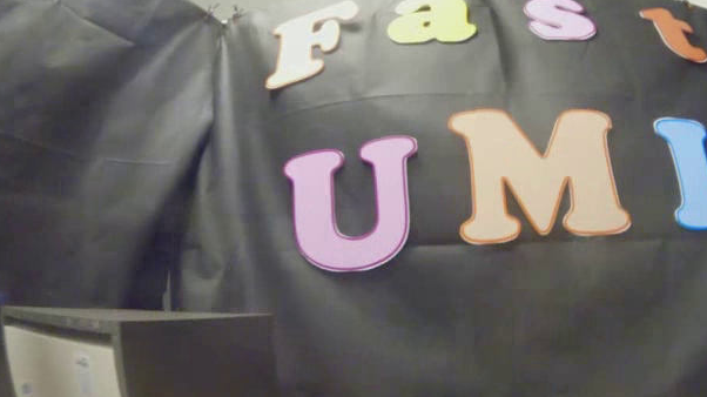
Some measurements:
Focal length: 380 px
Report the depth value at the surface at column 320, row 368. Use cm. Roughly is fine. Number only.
73
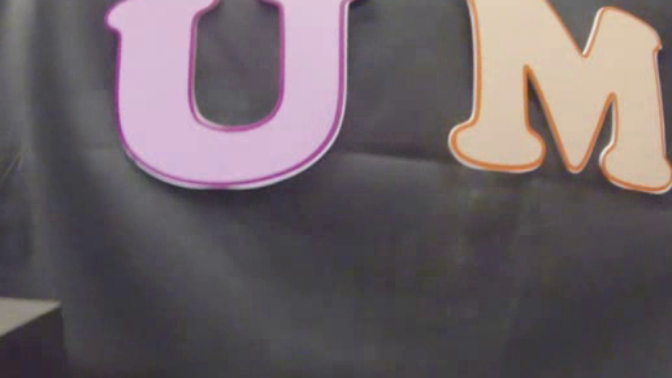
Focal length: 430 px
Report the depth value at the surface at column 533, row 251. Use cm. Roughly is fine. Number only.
43
